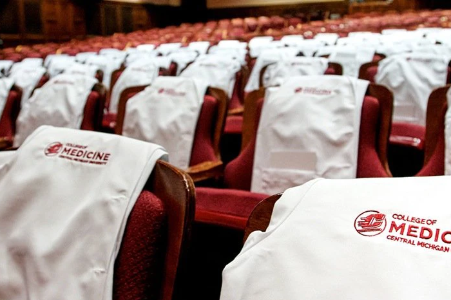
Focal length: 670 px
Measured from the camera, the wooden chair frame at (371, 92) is 2.1 meters away.
